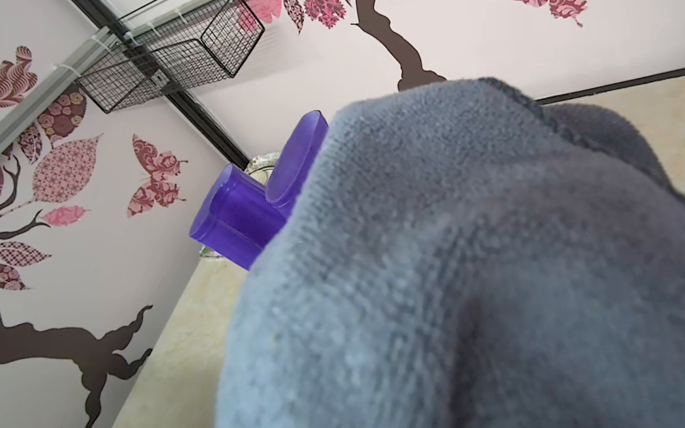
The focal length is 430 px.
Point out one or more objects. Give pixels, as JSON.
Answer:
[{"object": "grey-blue cloth", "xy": [509, 334]}]

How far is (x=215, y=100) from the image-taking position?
1.147m

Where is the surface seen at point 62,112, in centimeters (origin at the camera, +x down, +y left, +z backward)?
(-20.2, 55.5, -94.7)

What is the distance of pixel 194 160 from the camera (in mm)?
1195

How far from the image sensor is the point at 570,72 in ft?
2.506

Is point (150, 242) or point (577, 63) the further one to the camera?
point (150, 242)

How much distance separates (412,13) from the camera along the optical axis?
2.574 ft

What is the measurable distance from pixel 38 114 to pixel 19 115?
0.028m

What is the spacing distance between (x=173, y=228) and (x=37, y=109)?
36.9 cm

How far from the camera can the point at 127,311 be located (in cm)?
104.6

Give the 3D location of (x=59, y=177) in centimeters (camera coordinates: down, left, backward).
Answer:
(-7.9, 54.8, -94.5)

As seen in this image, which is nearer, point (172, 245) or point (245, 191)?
point (245, 191)

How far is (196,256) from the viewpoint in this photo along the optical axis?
1181 millimetres

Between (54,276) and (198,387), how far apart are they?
0.346 meters

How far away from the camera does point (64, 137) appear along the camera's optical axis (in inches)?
37.42

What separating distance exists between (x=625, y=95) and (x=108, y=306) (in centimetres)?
110.6

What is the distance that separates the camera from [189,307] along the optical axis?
1.033 meters
